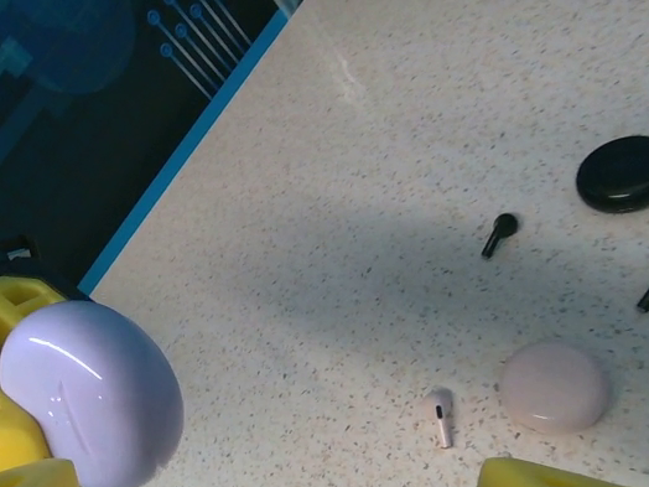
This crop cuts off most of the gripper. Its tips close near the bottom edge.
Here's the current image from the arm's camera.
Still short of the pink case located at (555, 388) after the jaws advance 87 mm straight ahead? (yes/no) Yes.
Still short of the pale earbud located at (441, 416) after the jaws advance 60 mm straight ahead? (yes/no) Yes.
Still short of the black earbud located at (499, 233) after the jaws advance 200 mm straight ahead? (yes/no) Yes.
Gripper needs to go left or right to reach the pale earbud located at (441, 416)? Horizontally, the pale earbud located at (441, 416) is offset from the gripper to the right.
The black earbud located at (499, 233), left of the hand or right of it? To bring the tool in line with the black earbud located at (499, 233), nudge it right.
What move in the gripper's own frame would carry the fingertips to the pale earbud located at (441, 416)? In the gripper's own frame, the offset from the fingertips to the pale earbud located at (441, 416) is 96 mm to the right, 108 mm down and 150 mm forward.
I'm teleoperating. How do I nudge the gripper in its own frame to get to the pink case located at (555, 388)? Measured from the fingertips in the gripper's frame, the pink case located at (555, 388) lies 141 mm to the right, 73 mm down and 129 mm forward.
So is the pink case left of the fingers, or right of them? To line up with the pink case, the gripper must shift right.
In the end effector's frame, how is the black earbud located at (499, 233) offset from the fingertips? In the gripper's own frame, the offset from the fingertips to the black earbud located at (499, 233) is 148 mm to the right, 27 mm down and 235 mm forward.
